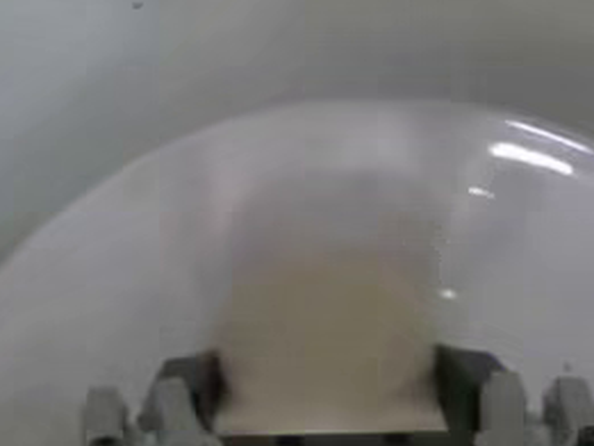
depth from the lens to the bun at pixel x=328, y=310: 23.3 centimetres
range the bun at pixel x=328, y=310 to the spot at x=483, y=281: 5.8 centimetres
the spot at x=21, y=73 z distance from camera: 26.8 centimetres
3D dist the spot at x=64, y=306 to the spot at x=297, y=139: 9.1 centimetres
